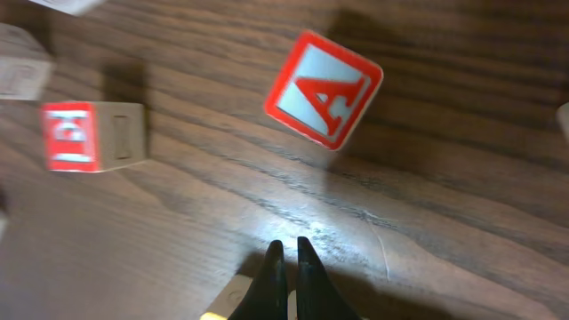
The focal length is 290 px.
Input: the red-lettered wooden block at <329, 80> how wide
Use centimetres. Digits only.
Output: 2.9
